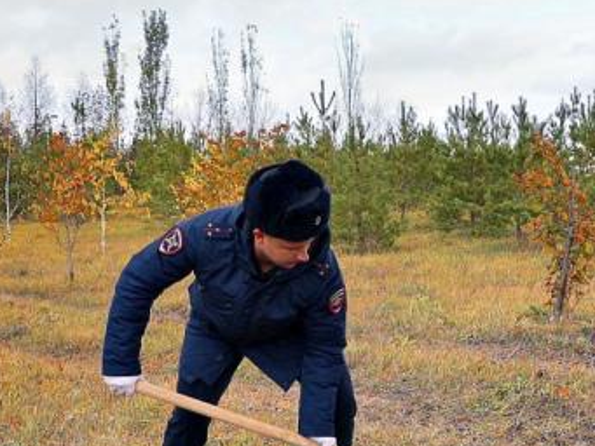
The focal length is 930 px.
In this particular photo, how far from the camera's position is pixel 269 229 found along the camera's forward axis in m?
3.17

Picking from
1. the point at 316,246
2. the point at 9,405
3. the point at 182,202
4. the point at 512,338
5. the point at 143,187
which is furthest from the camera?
the point at 143,187

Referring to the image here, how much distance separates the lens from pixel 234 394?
21.6 feet

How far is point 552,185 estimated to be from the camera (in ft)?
32.6

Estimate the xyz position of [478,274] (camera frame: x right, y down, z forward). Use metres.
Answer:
(2.48, 0.71, 12.70)

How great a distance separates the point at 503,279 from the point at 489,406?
6.40 m

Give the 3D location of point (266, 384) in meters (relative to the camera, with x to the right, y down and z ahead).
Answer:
(-0.24, 1.24, 7.04)

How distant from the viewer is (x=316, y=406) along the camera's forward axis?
3497 millimetres

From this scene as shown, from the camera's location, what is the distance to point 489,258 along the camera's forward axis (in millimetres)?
14523

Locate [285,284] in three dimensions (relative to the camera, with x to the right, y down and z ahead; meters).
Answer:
(-0.05, 0.23, 3.43)

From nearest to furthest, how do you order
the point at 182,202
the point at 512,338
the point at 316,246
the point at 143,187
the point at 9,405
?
the point at 316,246
the point at 9,405
the point at 512,338
the point at 182,202
the point at 143,187

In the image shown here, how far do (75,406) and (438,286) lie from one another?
21.2 feet

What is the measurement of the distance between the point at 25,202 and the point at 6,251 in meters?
4.21

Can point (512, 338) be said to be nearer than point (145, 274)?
No

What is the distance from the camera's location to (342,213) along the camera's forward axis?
16716 mm

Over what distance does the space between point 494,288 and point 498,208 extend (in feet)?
18.1

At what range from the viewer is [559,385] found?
6303mm

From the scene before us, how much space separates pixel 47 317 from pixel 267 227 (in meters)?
7.44

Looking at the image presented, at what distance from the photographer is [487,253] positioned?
1541cm

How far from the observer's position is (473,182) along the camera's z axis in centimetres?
1747

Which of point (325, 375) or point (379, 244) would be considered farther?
point (379, 244)

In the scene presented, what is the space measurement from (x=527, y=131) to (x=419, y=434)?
1309cm
